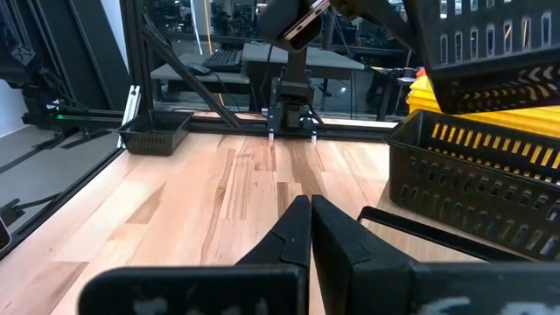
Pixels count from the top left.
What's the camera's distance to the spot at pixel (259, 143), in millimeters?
about 689 millimeters
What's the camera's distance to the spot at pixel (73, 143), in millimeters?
about 2892 millimeters
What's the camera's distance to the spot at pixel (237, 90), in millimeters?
about 1112 millimeters
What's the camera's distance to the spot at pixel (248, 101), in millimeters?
about 1146 millimeters
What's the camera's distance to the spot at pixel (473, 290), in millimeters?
about 36 millimeters
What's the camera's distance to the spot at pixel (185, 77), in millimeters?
about 696 millimeters
